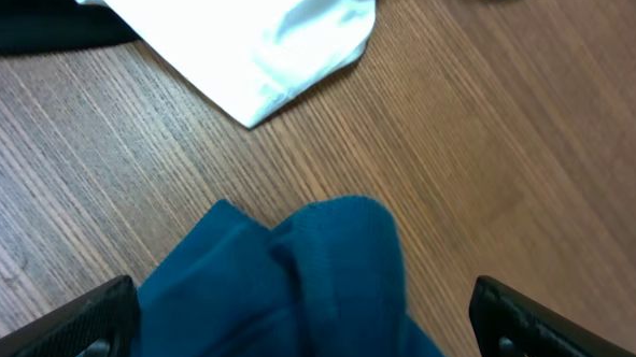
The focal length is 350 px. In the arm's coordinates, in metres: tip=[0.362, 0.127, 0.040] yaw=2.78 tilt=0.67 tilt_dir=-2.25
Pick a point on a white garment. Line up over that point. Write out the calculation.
White garment: pixel (255, 34)
Going straight down, the gripper lands at: (275, 273)
Offset right in the image: about -0.013 m
Offset up in the image: about 0.089 m
Image right, in the arm's axes = (cos(yaw), sin(yaw)) = (cos(2.78), sin(2.78)) = (-0.935, 0.354)
Image up, in the arm's axes = (-sin(yaw), cos(yaw)) = (-0.354, -0.935)
Move = offset right * image right + offset up * image up = -0.013 * (-0.935, 0.354) + 0.089 * (-0.354, -0.935) = (-0.019, -0.088) m
New position = tip + move = (0.362, 0.127) + (-0.019, -0.088) = (0.343, 0.039) m
Distance to move = sqrt((-0.019)^2 + (-0.088)^2) = 0.090 m
Lined up already (within 0.02 m)? 0.090 >= 0.02, so no
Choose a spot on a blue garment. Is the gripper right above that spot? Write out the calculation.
Blue garment: pixel (259, 294)
Going straight down, the gripper lands at: (275, 273)
Offset right in the image: about -0.005 m
Offset up in the image: about -0.008 m
Image right, in the arm's axes = (cos(yaw), sin(yaw)) = (cos(2.78), sin(2.78)) = (-0.935, 0.354)
Image up, in the arm's axes = (-sin(yaw), cos(yaw)) = (-0.354, -0.935)
Move = offset right * image right + offset up * image up = -0.005 * (-0.935, 0.354) + (-0.008) * (-0.354, -0.935) = (0.008, 0.006) m
New position = tip + move = (0.362, 0.127) + (0.008, 0.006) = (0.370, 0.133) m
Distance to move = sqrt(0.008^2 + 0.006^2) = 0.010 m
Lined up (within 0.02 m)? 0.010 < 0.02, so yes
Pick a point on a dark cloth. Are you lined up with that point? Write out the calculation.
Dark cloth: pixel (18, 23)
Going straight down, the gripper lands at: (275, 273)
Offset right in the image: about -0.099 m
Offset up in the image: about 0.091 m
Image right, in the arm's axes = (cos(yaw), sin(yaw)) = (cos(2.78), sin(2.78)) = (-0.935, 0.354)
Image up, in the arm's axes = (-sin(yaw), cos(yaw)) = (-0.354, -0.935)
Move = offset right * image right + offset up * image up = -0.099 * (-0.935, 0.354) + 0.091 * (-0.354, -0.935) = (0.060, -0.120) m
New position = tip + move = (0.362, 0.127) + (0.060, -0.120) = (0.422, 0.007) m
Distance to move = sqrt(0.060^2 + (-0.120)^2) = 0.134 m
Lined up (within 0.02 m)? 0.134 >= 0.02, so no
